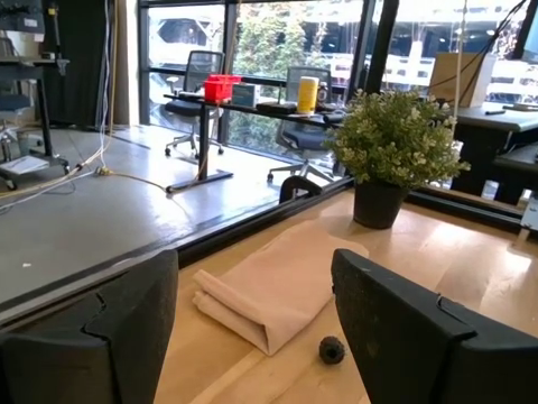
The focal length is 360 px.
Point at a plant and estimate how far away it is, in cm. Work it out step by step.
Pixel: (393, 145)
Edge pixels: (398, 92), (398, 185)
Apparent size = 185 - 92 = 93 px
Actual size ≈ 13.6 cm
Distance = focal length * actual size / apparent size = 360 * 13.6 / 93 = 52.6 cm
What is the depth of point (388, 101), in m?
0.529
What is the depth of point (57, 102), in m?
4.301
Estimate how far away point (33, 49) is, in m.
3.012
